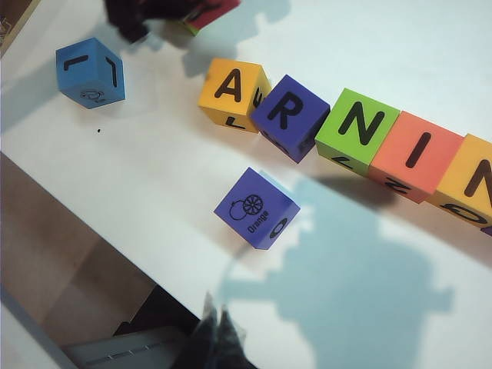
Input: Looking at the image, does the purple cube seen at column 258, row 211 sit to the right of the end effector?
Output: Yes
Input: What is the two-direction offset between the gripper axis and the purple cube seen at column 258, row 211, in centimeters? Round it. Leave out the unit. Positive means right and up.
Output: 1, -10
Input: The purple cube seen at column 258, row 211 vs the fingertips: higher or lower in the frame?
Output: Higher
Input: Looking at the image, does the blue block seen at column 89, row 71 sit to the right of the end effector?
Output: No
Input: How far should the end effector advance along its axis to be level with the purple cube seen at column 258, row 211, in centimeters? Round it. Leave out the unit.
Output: 19
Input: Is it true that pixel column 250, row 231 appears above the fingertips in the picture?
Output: Yes
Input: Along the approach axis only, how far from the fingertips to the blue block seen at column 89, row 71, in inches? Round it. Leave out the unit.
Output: 13
